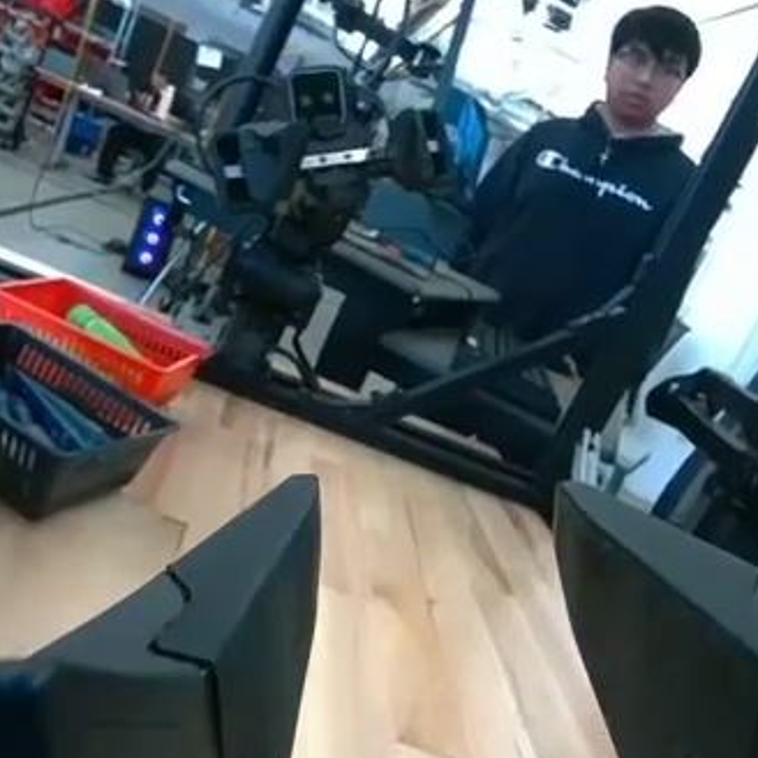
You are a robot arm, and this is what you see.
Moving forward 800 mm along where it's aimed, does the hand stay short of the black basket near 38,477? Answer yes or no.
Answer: no
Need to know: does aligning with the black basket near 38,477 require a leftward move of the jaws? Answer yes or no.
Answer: yes
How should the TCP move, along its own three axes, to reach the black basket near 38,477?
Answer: left 224 mm, down 165 mm, forward 328 mm
